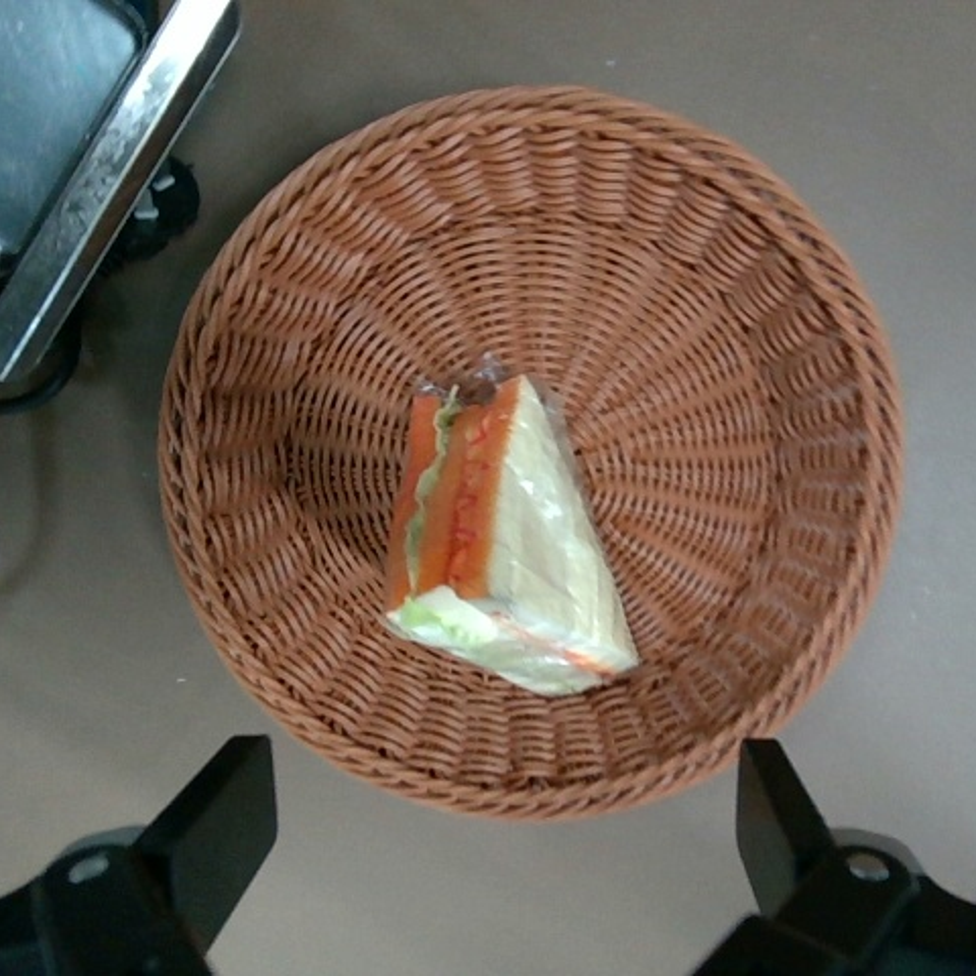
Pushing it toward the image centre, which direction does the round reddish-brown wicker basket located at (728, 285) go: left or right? left
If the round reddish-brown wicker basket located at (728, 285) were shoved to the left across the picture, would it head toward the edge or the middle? the middle
